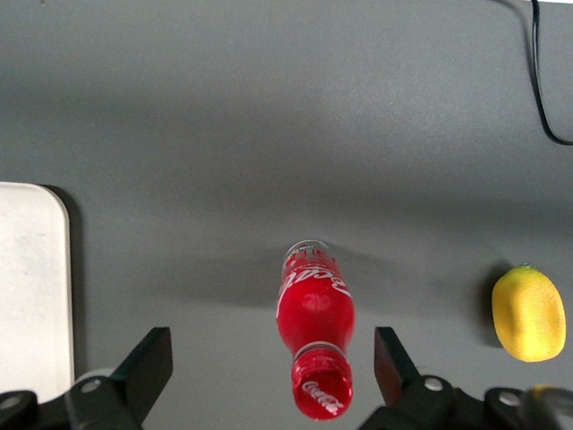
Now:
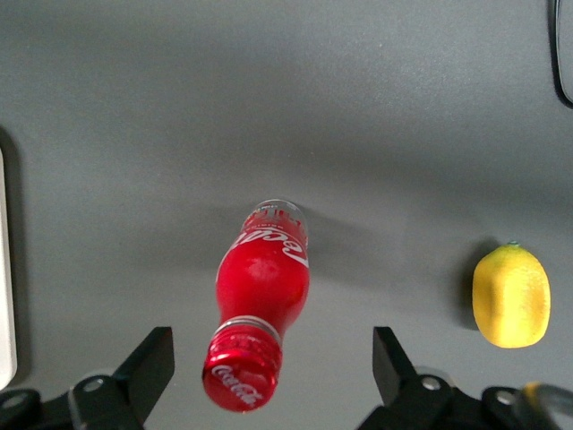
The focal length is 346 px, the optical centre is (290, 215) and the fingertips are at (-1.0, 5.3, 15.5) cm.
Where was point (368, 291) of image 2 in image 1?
[397, 317]
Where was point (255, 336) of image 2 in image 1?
[330, 356]
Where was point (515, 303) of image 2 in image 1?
[533, 319]
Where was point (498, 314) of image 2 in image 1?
[518, 330]
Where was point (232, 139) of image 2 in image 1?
[267, 190]
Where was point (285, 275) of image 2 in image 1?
[338, 306]
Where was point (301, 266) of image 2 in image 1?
[348, 298]
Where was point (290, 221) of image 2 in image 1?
[327, 259]
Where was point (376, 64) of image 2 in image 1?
[388, 119]
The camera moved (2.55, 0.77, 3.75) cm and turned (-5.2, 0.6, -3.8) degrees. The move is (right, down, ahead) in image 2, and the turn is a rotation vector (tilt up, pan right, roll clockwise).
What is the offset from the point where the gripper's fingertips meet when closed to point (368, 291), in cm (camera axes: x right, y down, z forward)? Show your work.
Match in image 1: (397, 317)
Lens distortion: small
Without the rotation = (397, 317) rotated by (5.2, -0.6, 3.8) degrees = (385, 290)
Disparity in x = 385 − 368 = 17 px
Pixels from centre = 385 − 290 = 95 px
Depth = (focal length × move right − pixels from centre × move ahead) / disparity = (346 × 2.55 − 95 × 3.75) / 17 = (882.3 − 356.25) / 17 = 526.05 / 17 = 30.9 cm
Right of the camera = (x − centre x) × depth / focal length = (368 − 290) × 30.9 / 346 = 7.0 cm
Down from the camera = (y − centre y) × depth / focal length = (291 − 215) × 30.9 / 346 = 6.8 cm
Offset = (right, down, depth) − fingertips = (7.0, 6.8, 30.9) − (-1.0, 5.3, 15.5) = (8.0, 1.5, 15.4) cm
Would the fingertips close on that exact spot? no
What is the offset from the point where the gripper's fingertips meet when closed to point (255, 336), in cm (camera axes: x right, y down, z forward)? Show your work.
Match in image 1: (330, 356)
Lens distortion: small
Without the rotation = (330, 356) rotated by (5.2, -0.6, 3.8) degrees = (317, 323)
Disparity in x = 317 − 255 = 62 px
Pixels from centre = 317 − 290 = 27 px
Depth = (focal length × move right − pixels from centre × move ahead) / disparity = (346 × 2.55 − 27 × 3.75) / 62 = (882.3 − 101.25) / 62 = 781.05 / 62 = 12.6 cm
Right of the camera = (x − centre x) × depth / focal length = (255 − 290) × 12.6 / 346 = -1.3 cm
Down from the camera = (y − centre y) × depth / focal length = (336 − 215) × 12.6 / 346 = 4.4 cm
Offset = (right, down, depth) − fingertips = (-1.3, 4.4, 12.6) − (-1.0, 5.3, 15.5) = (-0.3, -0.9, -2.9) cm
Would the fingertips close on that exact spot? maybe
